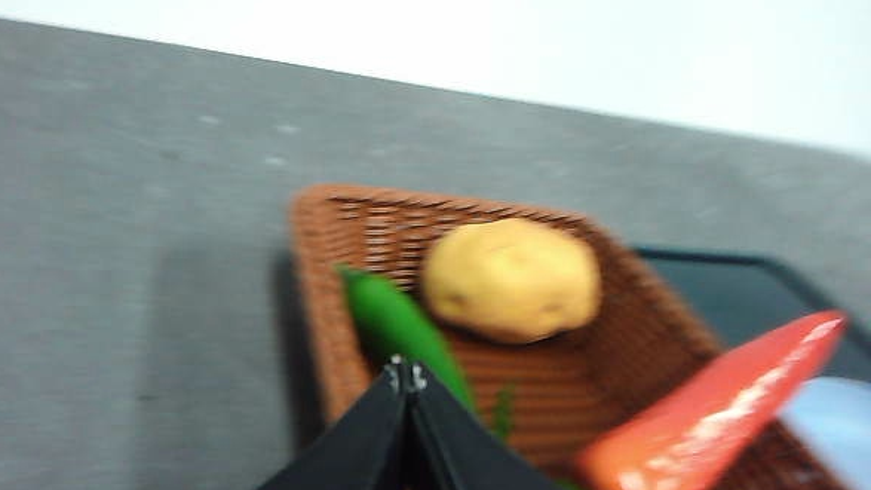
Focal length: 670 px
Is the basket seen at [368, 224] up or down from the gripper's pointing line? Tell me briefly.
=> It's down in the gripper's frame.
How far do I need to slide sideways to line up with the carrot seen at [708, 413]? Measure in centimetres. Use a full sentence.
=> Measured sideways from the fingers, the position of the carrot seen at [708, 413] is 11.5 cm to the right.
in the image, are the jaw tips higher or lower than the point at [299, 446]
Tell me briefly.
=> The jaw tips are higher in the image.
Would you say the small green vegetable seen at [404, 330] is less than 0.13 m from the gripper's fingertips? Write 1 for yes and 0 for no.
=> 0
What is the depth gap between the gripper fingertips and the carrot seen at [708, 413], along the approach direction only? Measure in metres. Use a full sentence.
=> The approach-axis offset between the TCP and the carrot seen at [708, 413] is 0.105 m.
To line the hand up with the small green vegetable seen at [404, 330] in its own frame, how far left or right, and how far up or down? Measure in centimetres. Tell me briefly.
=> Shift 0.1 cm to the left and 7.1 cm down.
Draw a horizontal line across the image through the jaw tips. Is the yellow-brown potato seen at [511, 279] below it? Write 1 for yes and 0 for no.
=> 0.
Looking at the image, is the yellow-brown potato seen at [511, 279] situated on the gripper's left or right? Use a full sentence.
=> Relative to the gripper, the yellow-brown potato seen at [511, 279] is on the right.
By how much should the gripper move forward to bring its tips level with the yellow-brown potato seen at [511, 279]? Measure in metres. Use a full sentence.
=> Looking down the gripper's axis, the fingertips are behind the yellow-brown potato seen at [511, 279] by 0.191 m.
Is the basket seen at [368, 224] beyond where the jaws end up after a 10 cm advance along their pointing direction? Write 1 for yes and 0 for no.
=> 1
